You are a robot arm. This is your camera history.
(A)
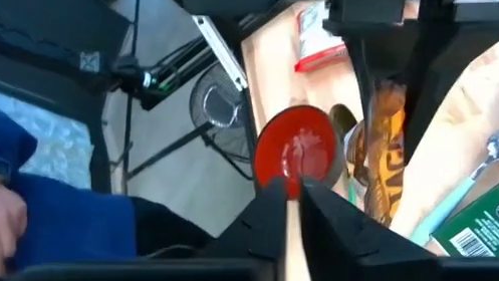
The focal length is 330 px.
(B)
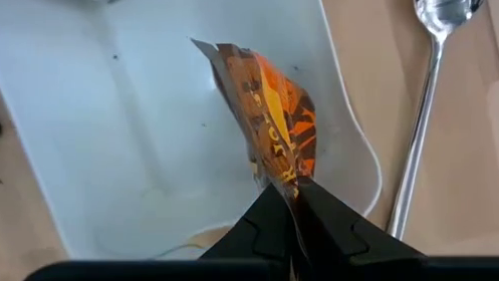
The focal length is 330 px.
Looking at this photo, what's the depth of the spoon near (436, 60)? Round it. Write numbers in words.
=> Nineteen centimetres.
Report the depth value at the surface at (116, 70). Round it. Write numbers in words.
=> Twenty-one centimetres.
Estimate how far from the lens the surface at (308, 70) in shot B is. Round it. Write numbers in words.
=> Twenty centimetres.
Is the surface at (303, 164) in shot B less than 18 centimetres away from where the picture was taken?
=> Yes.
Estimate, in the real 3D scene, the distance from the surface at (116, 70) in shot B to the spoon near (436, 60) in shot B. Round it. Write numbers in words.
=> Twenty centimetres.
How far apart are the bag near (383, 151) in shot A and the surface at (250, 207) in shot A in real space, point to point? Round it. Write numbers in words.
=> Eight centimetres.
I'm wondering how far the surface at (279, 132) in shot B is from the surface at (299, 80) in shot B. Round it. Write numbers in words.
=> Ten centimetres.
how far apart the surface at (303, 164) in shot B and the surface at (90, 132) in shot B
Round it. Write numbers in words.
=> Thirteen centimetres.
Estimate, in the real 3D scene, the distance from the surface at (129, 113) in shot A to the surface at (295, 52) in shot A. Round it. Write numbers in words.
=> Two hundred forty-two centimetres.
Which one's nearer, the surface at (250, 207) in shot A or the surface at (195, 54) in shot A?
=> The surface at (250, 207) in shot A.
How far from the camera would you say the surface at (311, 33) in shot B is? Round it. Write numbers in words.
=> Nineteen centimetres.
